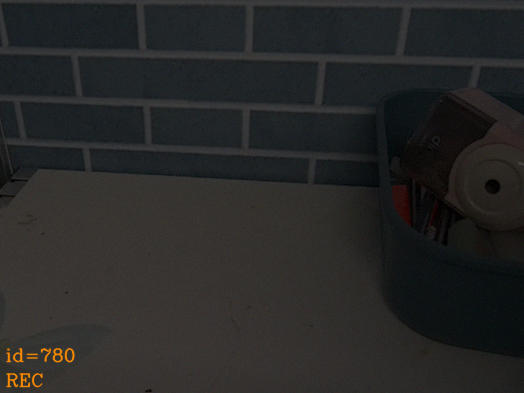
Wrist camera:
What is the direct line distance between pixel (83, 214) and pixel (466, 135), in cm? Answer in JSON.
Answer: {"result_cm": 28.1}
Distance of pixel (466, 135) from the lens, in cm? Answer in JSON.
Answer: {"result_cm": 35.7}
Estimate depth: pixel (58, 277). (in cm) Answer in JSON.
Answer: {"result_cm": 35.1}
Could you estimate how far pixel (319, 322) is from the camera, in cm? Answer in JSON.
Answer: {"result_cm": 32.7}
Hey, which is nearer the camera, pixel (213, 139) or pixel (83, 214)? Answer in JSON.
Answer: {"result": "pixel (83, 214)"}
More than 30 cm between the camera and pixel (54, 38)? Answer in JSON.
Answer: {"result": true}
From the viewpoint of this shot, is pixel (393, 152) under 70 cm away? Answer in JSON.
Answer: {"result": true}
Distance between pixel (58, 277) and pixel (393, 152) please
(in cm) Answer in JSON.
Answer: {"result_cm": 28.8}
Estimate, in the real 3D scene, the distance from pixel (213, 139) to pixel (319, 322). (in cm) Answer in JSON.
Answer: {"result_cm": 23.1}
